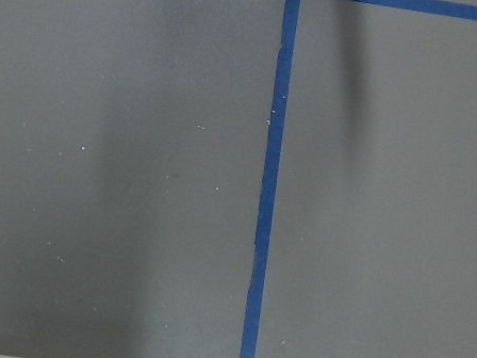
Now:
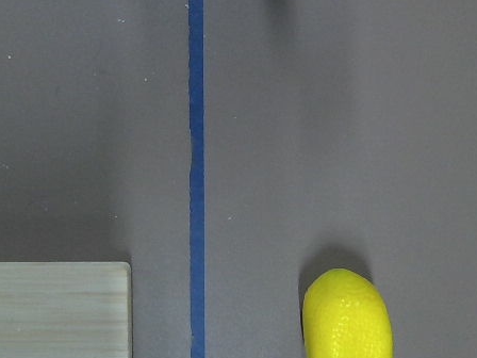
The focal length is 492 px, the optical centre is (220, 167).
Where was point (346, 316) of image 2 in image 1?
out of view
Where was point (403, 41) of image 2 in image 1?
[476, 183]
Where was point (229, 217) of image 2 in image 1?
[283, 341]
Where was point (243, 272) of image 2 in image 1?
out of view
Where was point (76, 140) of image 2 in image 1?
[137, 240]
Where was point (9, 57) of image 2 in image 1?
[82, 147]
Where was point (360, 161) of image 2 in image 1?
[422, 299]
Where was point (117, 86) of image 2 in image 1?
[187, 192]
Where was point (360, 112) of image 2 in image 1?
[427, 249]
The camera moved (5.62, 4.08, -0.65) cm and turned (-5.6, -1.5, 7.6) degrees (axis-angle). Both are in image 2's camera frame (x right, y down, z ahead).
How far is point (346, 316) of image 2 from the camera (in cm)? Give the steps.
In image 1: out of view, so can't triangulate
Depth ≈ 30.1 cm
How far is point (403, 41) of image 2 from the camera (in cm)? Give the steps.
In image 1: (476, 183)
Lens distortion: small
Without the rotation = (476, 183) rotated by (5.6, 1.5, -7.6) degrees = (491, 99)
Parallax in x = 491 - 403 = 88 px
Pixels from centre = 491 - 220 = 271 px
Depth = (focal length * move right - pixels from centre * move ahead) / parallax = (492 * 5.62 - 271 * (-0.65)) / 88 = (2765.04 - (-176.15)) / 88 = 2941.19 / 88 = 33.4 cm
